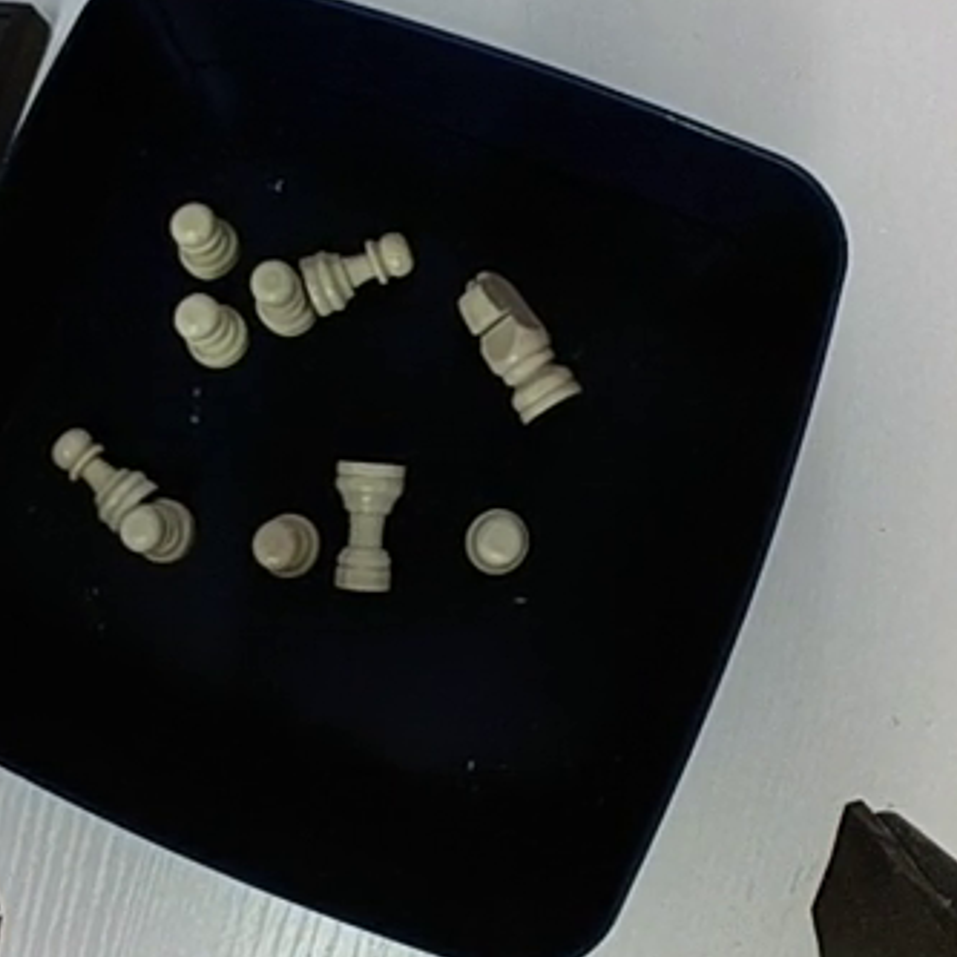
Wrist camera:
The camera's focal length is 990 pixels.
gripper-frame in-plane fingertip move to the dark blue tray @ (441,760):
1.0 centimeters right, 9.8 centimeters down
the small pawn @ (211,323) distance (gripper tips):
16.1 centimeters
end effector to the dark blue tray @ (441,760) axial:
11.0 centimeters
